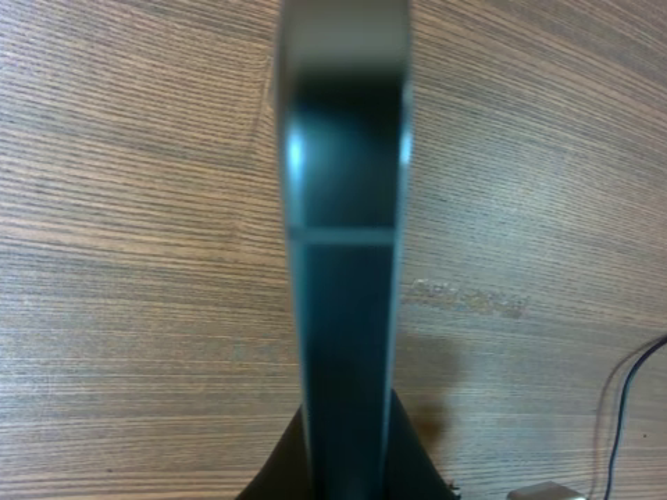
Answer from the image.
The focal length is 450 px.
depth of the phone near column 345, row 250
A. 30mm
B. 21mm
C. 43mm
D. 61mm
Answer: C. 43mm
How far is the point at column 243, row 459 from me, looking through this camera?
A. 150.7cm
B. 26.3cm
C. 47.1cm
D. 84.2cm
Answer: B. 26.3cm
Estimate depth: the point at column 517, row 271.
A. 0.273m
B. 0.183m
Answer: A. 0.273m
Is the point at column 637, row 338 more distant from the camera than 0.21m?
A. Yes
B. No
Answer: A. Yes
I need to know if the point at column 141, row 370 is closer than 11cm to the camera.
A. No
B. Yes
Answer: A. No
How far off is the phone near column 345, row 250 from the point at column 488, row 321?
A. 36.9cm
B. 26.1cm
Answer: B. 26.1cm
